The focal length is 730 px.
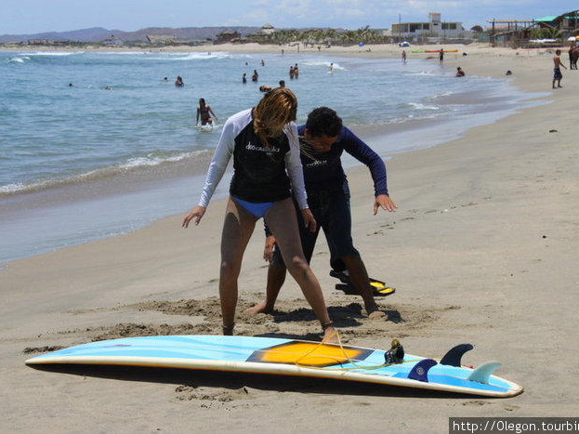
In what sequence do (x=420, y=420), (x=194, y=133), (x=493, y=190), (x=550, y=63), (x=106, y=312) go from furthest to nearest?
(x=550, y=63) > (x=194, y=133) > (x=493, y=190) > (x=106, y=312) > (x=420, y=420)

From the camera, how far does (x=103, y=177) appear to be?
1465cm

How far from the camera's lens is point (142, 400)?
4.04m

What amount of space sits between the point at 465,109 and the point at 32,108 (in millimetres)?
17629

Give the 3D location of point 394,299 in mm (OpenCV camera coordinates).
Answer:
(849, 669, 5914)

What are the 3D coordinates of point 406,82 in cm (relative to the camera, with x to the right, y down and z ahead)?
(720, -828, 4496)

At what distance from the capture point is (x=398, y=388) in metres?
4.00

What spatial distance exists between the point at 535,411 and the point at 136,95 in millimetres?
38009

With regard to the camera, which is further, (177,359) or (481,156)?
(481,156)

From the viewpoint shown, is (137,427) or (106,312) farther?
(106,312)

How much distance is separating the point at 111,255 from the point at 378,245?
3.08 metres

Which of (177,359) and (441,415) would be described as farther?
(177,359)

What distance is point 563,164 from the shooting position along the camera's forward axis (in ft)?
36.3

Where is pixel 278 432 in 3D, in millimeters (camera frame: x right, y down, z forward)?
(-52, 1014, 3441)

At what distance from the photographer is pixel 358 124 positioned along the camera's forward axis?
23.7m

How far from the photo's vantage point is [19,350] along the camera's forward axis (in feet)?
16.6

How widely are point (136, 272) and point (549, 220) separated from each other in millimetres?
4371

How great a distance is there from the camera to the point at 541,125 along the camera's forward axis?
17.0 m

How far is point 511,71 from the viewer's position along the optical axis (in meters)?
47.1

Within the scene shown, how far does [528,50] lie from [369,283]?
2771 inches

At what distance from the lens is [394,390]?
400 cm

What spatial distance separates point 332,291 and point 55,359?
2.56 meters

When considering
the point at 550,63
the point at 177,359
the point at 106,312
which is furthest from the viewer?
the point at 550,63
